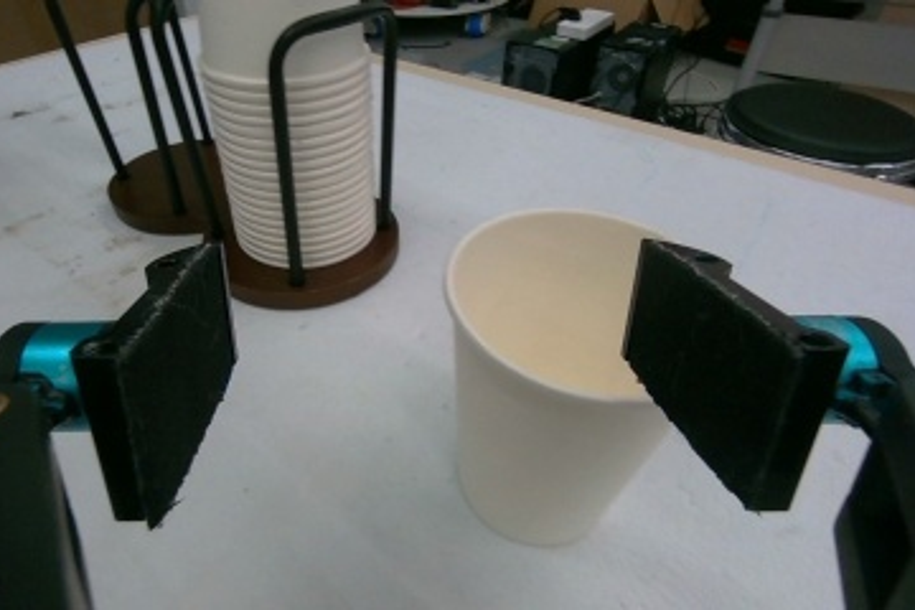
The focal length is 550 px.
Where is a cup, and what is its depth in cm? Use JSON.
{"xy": [562, 425], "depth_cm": 12.8}
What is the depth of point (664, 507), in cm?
19.3
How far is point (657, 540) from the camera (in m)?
0.184
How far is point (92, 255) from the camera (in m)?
0.311
